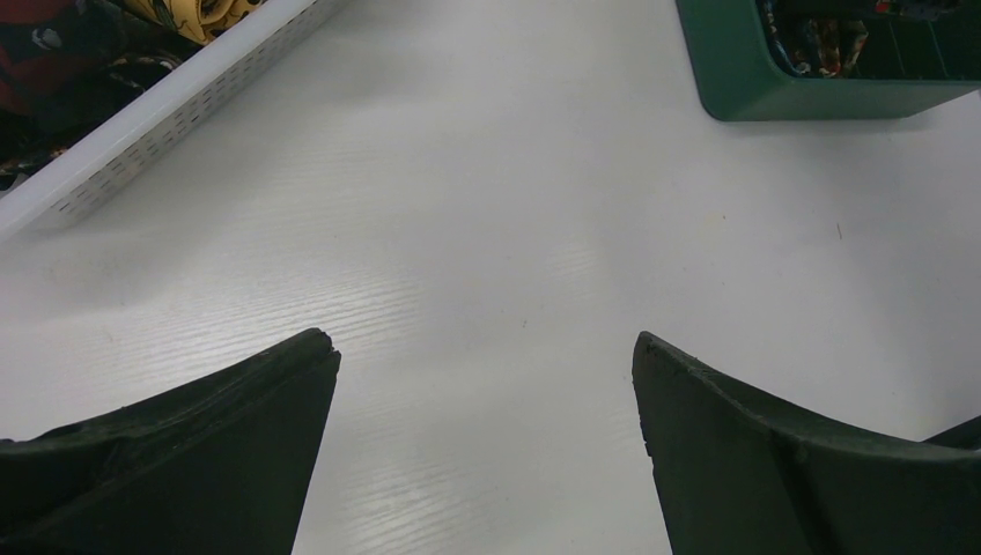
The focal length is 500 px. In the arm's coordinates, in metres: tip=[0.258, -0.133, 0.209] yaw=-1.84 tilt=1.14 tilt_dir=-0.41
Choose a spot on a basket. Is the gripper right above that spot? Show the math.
Basket: at (100, 164)
Spot straight below the gripper: (402, 371)
Error right in the image ~ -0.146 m
Error up in the image ~ 0.079 m
Image right, in the arm's axes = (cos(yaw), sin(yaw)) = (cos(-1.84), sin(-1.84)) = (-0.266, -0.964)
Image up, in the arm's axes = (-sin(yaw), cos(yaw)) = (0.964, -0.266)
Move = error right * image right + error up * image up = -0.146 * (-0.266, -0.964) + 0.079 * (0.964, -0.266) = (0.115, 0.120) m
Target = tip + move = (0.258, -0.133) + (0.115, 0.120) = (0.373, -0.013) m
Length of the move = sqrt(0.115**2 + 0.120**2) = 0.166 m
Lined up (within 0.02 m)? 0.166 >= 0.02, so no
